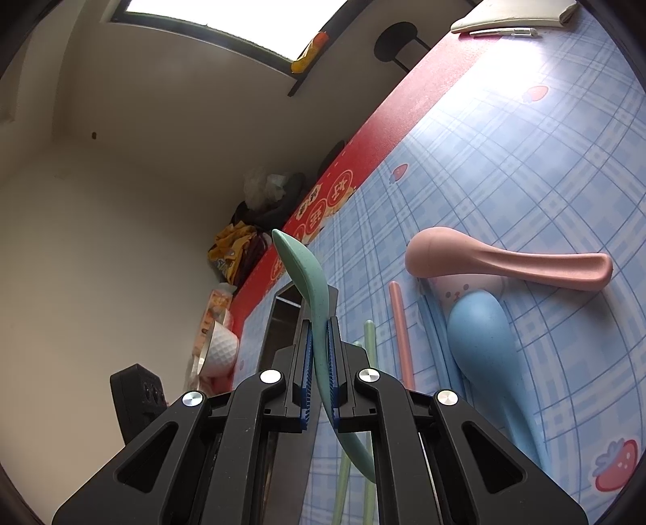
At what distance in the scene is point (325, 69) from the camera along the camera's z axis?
85.5 centimetres

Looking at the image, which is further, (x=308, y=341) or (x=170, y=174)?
(x=170, y=174)

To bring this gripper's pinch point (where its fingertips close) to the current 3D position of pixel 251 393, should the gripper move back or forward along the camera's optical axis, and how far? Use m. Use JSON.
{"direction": "back", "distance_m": 0.061}

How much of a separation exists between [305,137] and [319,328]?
1.20 m

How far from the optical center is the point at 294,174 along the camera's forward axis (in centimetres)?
115.5

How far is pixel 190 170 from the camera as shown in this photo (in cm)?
123.2

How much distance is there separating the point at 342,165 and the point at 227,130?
96.4 centimetres

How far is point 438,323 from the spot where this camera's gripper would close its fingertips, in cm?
7.3

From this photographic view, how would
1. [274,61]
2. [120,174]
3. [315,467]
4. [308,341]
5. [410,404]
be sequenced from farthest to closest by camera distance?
1. [120,174]
2. [274,61]
3. [315,467]
4. [308,341]
5. [410,404]

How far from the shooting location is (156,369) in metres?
0.71

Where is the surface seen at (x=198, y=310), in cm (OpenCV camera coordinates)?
(-50.6, 17.7, 96.2)

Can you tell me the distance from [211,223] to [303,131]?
692 millimetres

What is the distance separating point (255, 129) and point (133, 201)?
0.75m

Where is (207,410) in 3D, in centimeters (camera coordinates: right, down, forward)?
(-3.4, 4.3, 6.2)

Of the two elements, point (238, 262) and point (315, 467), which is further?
point (238, 262)

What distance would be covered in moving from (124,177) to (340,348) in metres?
1.61

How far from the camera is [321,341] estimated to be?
10.5cm

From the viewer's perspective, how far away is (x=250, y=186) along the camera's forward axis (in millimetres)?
1091

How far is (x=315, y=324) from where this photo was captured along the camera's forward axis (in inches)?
4.32

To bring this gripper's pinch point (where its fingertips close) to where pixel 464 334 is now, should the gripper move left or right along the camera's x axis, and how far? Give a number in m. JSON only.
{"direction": "right", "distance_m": 0.072}

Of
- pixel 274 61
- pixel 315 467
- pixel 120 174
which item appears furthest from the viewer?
pixel 120 174

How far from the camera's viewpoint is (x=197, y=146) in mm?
1133

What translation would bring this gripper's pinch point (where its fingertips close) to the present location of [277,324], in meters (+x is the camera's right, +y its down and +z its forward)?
(-0.052, 0.033, 0.175)

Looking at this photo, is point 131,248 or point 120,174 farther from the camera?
point 120,174

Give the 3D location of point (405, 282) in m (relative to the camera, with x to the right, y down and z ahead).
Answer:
(0.068, 0.011, 0.186)

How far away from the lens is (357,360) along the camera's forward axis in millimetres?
88

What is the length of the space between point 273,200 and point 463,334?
1097mm
